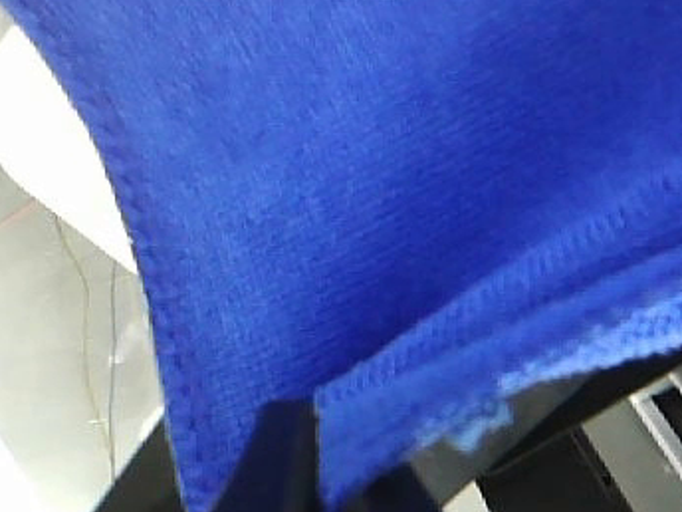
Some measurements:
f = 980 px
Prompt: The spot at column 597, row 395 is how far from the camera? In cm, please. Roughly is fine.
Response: The camera is 32 cm from the spot at column 597, row 395.

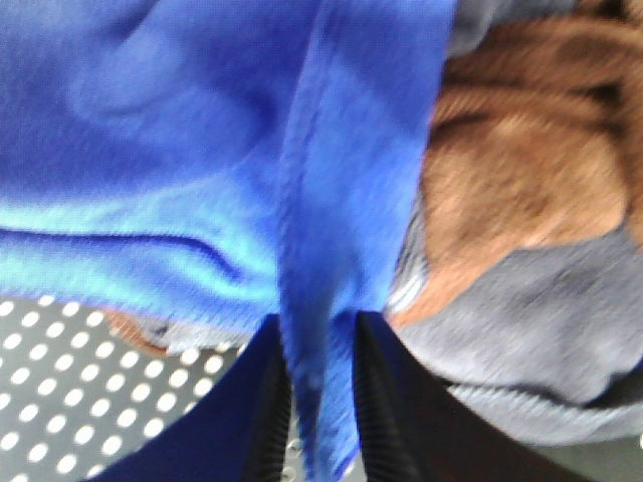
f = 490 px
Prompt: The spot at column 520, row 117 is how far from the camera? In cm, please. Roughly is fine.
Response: The camera is 12 cm from the spot at column 520, row 117.

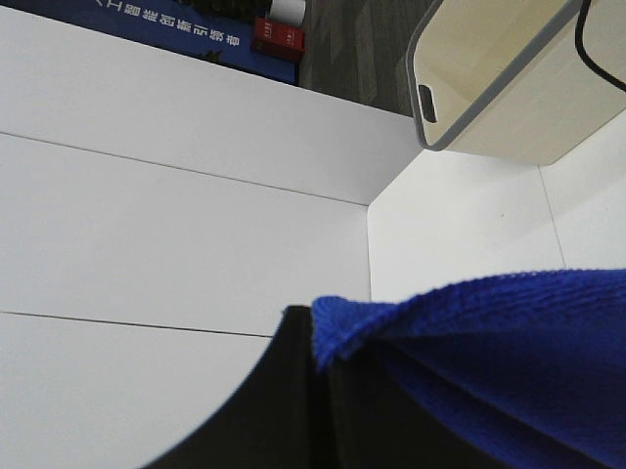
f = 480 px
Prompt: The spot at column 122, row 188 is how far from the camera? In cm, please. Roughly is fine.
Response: The camera is 110 cm from the spot at column 122, row 188.

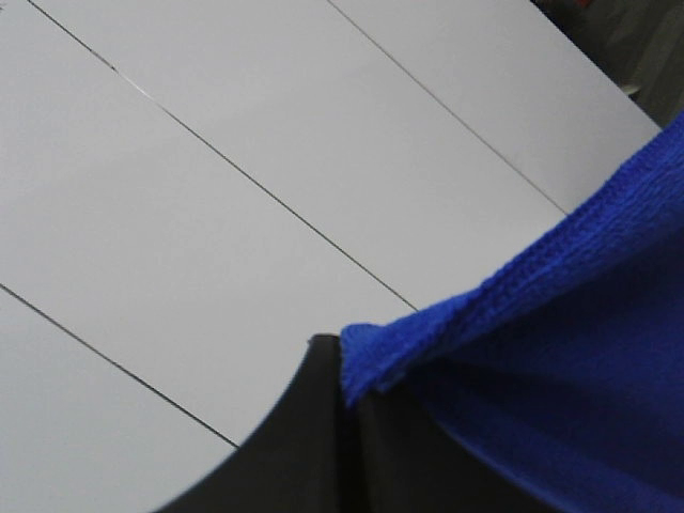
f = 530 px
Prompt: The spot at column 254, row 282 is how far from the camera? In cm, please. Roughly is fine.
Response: The camera is 92 cm from the spot at column 254, row 282.

